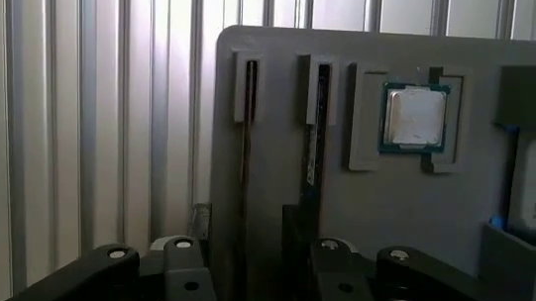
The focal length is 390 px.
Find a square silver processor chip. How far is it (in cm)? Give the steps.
Location: (415, 108)
Endpoints: (412, 146), (417, 86)
Apparent size = sqrt((417 - 412)**2 + (146 - 86)**2) = 60 px
Real size ~ 3.2 cm
Distance from the camera = focal length * real size / apparent size = 390 * 3.2 / 60 = 20.8 cm
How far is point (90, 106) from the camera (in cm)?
21.8
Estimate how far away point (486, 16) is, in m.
0.222
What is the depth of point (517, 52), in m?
0.217
